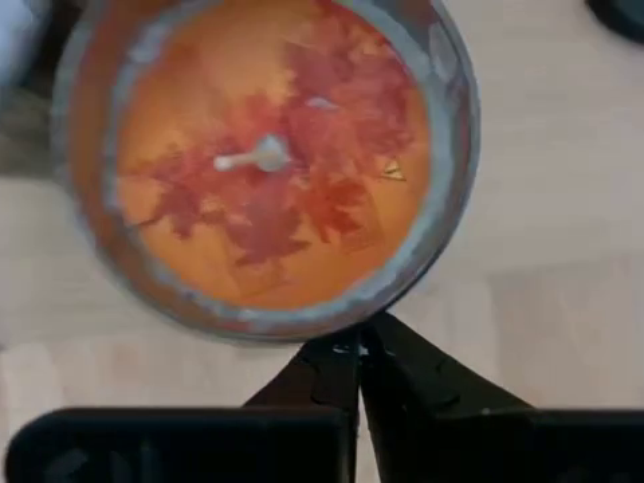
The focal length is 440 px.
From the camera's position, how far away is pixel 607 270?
30.5 centimetres

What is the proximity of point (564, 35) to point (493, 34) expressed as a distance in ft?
0.082

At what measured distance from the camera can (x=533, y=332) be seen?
1.018 ft

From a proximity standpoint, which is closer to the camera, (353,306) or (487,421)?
(487,421)

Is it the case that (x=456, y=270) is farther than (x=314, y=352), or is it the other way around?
(x=456, y=270)

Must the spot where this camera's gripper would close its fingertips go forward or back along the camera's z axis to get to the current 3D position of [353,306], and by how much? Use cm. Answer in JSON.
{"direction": "back", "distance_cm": 1.9}

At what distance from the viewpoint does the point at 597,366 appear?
0.310 metres

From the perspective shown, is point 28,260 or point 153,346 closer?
point 28,260

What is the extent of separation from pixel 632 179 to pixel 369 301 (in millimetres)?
129

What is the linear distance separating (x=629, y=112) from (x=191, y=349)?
0.962ft

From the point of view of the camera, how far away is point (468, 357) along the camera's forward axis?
31.3 centimetres

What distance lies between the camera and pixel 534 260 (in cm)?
16.3

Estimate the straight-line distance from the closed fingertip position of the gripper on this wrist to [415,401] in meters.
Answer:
0.047

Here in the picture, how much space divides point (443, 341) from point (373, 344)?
247 millimetres

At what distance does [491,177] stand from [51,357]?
334mm

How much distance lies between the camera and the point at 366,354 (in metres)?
0.087

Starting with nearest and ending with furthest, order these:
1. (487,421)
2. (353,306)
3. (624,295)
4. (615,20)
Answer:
(487,421) < (353,306) < (615,20) < (624,295)

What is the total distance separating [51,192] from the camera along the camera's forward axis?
0.169m

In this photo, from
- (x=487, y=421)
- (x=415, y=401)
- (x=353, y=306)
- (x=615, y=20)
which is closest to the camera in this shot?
(x=487, y=421)

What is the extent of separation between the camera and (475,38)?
0.521 ft

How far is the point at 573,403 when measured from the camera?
31.3 cm

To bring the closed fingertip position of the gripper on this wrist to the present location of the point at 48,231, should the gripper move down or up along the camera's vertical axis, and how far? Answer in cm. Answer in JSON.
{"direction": "up", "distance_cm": 2.3}

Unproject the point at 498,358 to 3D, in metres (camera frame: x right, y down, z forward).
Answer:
(0.126, 0.084, 0.313)

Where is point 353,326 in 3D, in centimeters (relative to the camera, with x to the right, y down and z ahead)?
(0.6, 1.7, 8.8)

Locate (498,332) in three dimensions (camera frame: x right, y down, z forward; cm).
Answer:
(12.5, 6.4, 31.1)

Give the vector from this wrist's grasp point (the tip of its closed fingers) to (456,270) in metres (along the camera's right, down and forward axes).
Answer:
(0.042, -0.009, 0.055)

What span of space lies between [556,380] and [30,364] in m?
0.391
